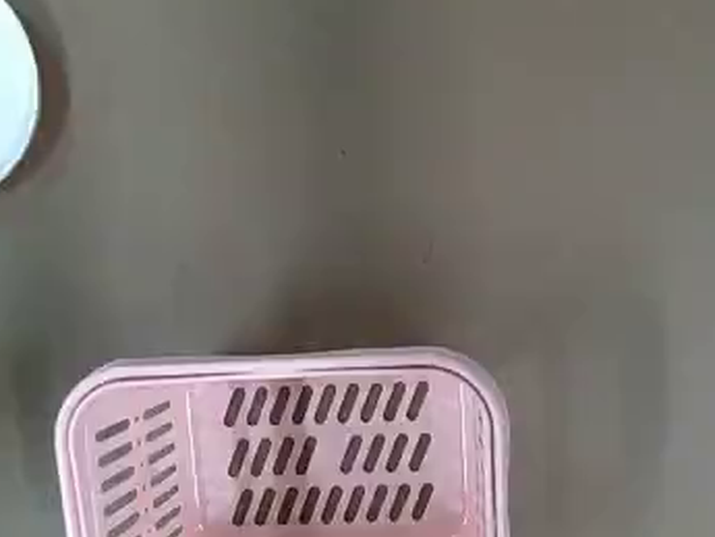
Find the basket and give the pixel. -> (282, 502)
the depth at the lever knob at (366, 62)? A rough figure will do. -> lever knob not found
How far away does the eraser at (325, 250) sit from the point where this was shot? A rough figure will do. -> can't see any eraser
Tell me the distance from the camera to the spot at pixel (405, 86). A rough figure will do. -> 24 in
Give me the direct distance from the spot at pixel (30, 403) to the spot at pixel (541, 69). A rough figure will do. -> 19 in
